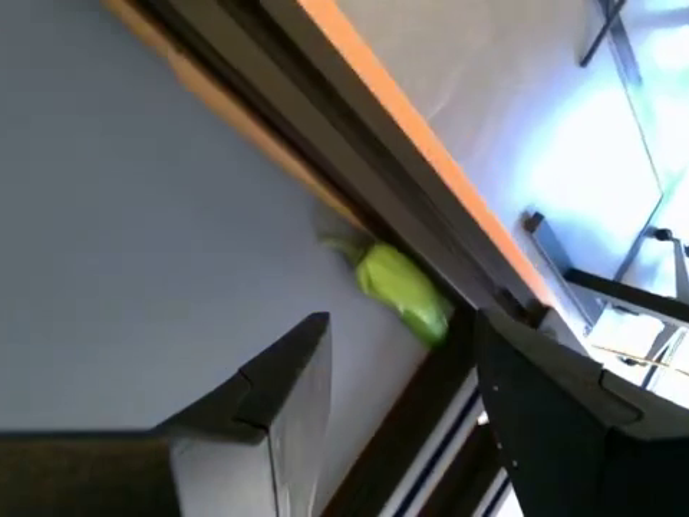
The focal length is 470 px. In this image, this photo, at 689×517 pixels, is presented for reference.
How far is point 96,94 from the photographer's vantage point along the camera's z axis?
10.1cm

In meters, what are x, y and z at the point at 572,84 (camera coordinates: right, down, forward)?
(0.706, -0.541, 1.428)

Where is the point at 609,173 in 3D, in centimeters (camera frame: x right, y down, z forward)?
(96.2, -31.0, 167.1)

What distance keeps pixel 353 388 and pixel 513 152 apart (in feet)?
4.449

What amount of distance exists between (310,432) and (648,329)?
2544 mm

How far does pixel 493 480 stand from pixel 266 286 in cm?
13.1

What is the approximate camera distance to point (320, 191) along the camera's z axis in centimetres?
13.0

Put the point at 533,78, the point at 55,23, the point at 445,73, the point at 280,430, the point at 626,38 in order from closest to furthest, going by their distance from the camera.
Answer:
the point at 280,430
the point at 55,23
the point at 445,73
the point at 533,78
the point at 626,38

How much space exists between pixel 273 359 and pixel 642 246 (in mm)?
2255

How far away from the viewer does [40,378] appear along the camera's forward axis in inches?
4.33

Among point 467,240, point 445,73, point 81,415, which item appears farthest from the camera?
point 445,73

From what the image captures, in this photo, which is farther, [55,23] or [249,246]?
[249,246]

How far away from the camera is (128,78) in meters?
0.103

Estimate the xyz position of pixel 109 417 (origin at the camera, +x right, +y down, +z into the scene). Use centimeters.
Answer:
(-6.1, 4.2, 12.1)

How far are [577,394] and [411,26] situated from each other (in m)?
1.152

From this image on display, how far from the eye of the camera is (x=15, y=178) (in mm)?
97

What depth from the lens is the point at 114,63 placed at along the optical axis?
10.1 centimetres

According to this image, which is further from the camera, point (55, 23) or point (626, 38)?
point (626, 38)

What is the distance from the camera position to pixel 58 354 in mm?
111

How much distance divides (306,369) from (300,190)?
66mm

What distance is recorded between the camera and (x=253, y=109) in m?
0.111

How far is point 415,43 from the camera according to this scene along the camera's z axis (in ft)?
3.567

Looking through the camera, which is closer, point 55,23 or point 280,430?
point 280,430
